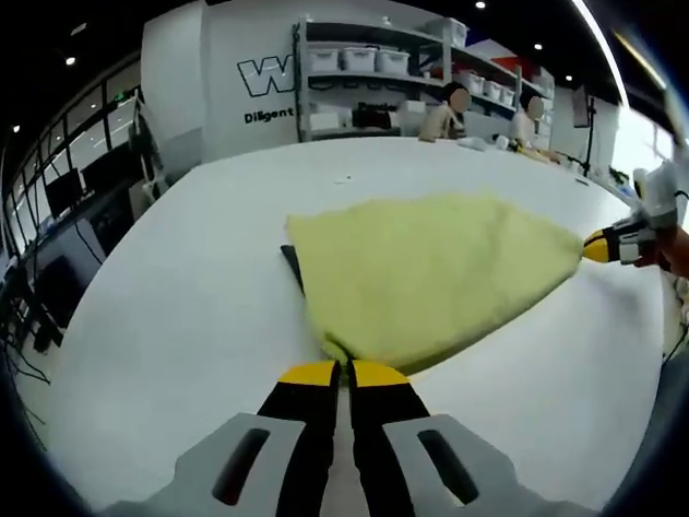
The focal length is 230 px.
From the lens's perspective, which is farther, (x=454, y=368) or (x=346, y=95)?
(x=346, y=95)

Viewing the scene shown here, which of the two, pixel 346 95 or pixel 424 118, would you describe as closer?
pixel 424 118

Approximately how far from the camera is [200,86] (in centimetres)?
137.0

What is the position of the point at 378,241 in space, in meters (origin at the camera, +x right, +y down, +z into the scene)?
(0.034, -0.018, 0.231)

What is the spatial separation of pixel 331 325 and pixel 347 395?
0.153 feet

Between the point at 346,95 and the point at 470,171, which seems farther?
the point at 346,95

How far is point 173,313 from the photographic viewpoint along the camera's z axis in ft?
0.538

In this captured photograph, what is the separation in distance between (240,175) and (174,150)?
1.767 meters

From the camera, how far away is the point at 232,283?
0.639 ft

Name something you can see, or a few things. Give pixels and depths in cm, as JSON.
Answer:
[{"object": "yellow garment", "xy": [430, 275], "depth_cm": 18.2}, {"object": "white table", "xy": [190, 291], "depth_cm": 18.7}, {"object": "template", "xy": [290, 259], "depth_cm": 21.3}]

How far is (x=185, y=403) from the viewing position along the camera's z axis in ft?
0.331

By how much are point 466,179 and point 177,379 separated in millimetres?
551

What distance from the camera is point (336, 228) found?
25.6 cm

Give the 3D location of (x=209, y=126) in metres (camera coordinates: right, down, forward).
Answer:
(-1.383, -1.342, 1.782)

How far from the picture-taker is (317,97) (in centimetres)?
204.8

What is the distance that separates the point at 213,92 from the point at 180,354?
2.620 m

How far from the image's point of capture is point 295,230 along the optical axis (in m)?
0.258

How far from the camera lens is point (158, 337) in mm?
141
